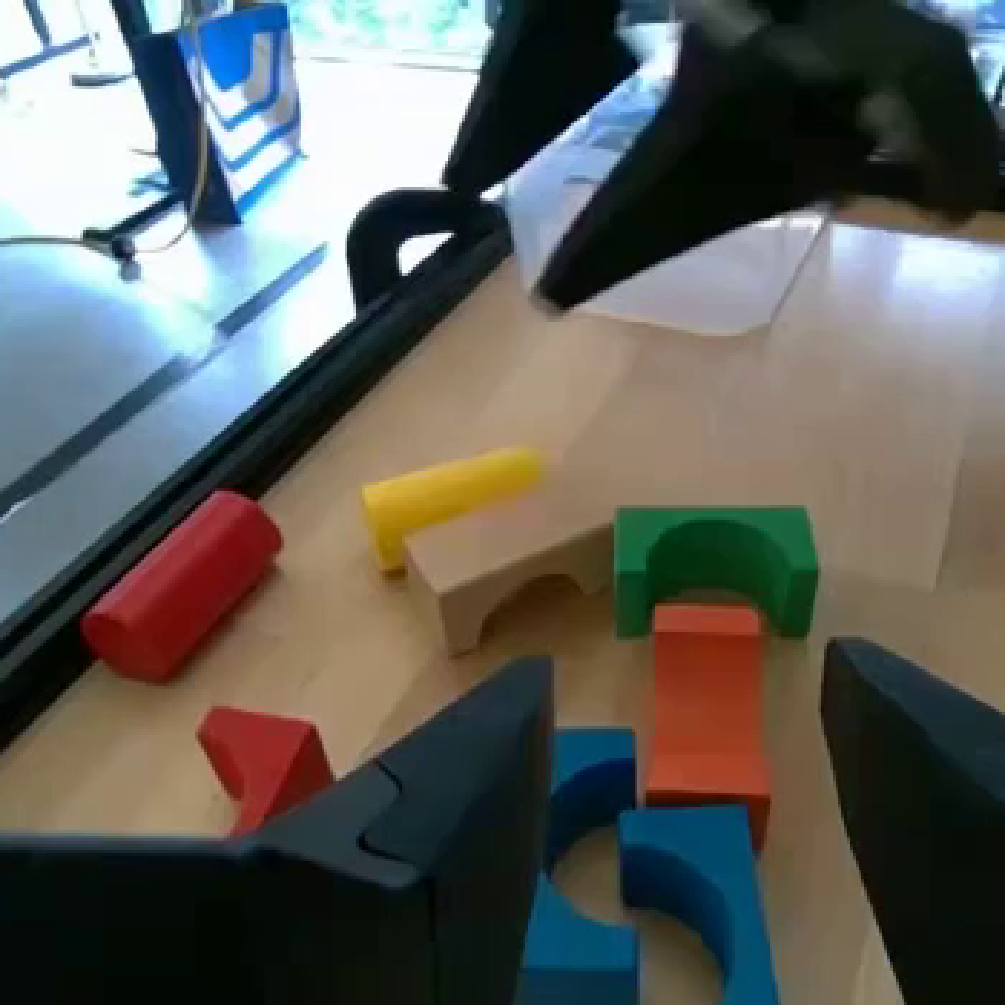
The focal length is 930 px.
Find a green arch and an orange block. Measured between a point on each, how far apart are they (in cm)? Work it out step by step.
Green arch: at (716, 561), depth: about 30.0 cm
Orange block: at (707, 704), depth: about 25.6 cm
Gap across the image: about 3.9 cm
Depth gap = 30.0 - 25.6 = 4.4 cm
Total distance = sqrt(gap across the image^2 + depth gap^2) = sqrt(3.9^2 + 4.4^2) = 5.9 cm
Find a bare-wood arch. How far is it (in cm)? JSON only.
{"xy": [515, 575], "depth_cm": 28.7}
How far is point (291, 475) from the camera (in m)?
0.363
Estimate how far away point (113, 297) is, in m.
2.344
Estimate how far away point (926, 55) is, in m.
0.174
